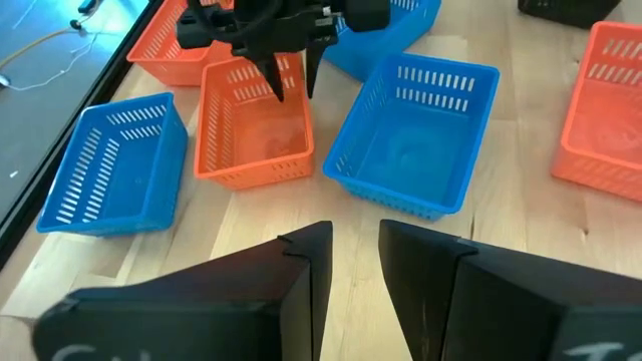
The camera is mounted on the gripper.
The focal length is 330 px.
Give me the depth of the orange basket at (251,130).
approximately 0.396 metres
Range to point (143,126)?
approximately 0.397 metres
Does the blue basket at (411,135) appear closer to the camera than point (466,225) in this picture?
no
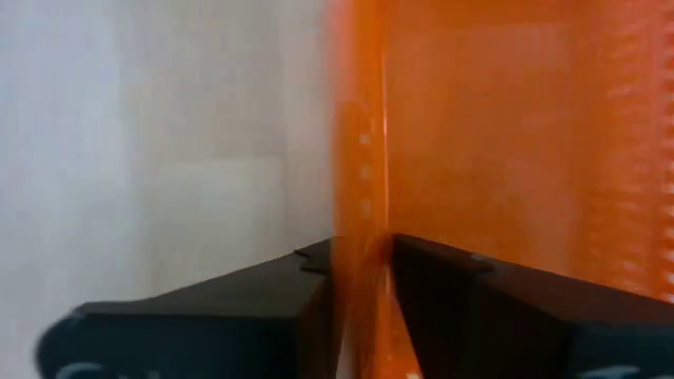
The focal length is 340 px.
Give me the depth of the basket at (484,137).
approximately 0.106 metres
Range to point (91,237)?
approximately 0.115 metres
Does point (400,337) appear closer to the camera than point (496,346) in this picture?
no
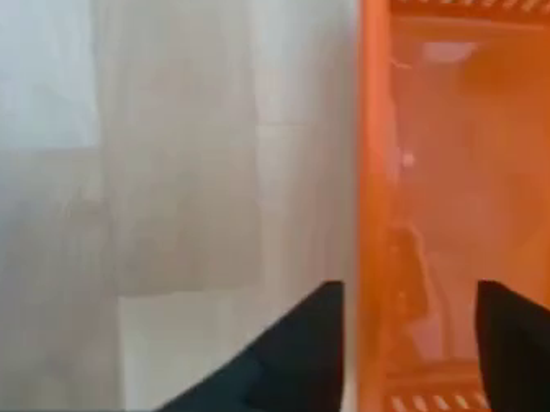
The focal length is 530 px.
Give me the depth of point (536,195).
approximately 0.167 metres
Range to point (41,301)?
approximately 0.171 metres
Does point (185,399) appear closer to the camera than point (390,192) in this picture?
yes
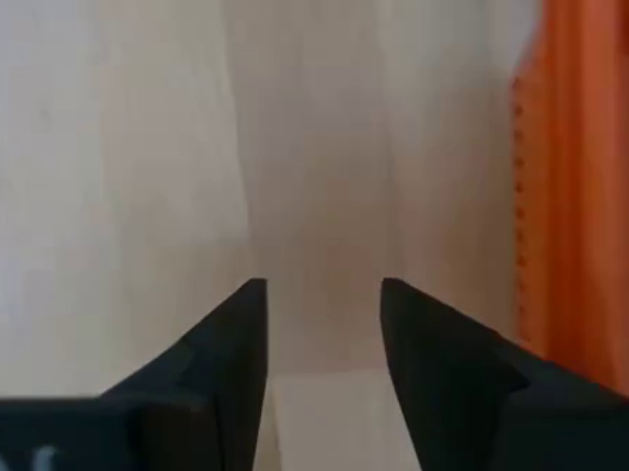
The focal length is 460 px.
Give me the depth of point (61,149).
approximately 0.152 metres
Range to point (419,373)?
approximately 0.085 metres
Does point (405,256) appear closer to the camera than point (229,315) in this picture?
no
